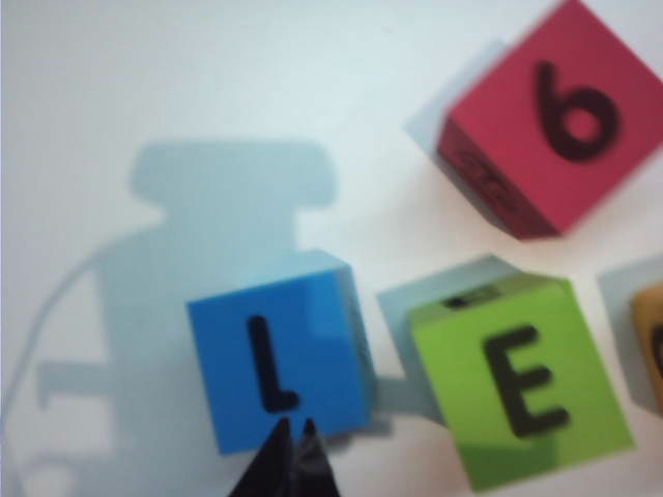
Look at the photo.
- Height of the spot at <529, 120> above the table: 5 cm
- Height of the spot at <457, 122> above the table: 5 cm
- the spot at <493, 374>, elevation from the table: 5 cm
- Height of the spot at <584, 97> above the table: 5 cm
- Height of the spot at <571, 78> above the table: 5 cm
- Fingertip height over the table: 10 cm
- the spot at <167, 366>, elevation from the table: 0 cm
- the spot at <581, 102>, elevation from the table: 5 cm
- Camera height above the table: 20 cm
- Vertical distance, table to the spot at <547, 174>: 5 cm
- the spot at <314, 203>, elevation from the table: 0 cm
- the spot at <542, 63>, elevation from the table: 5 cm
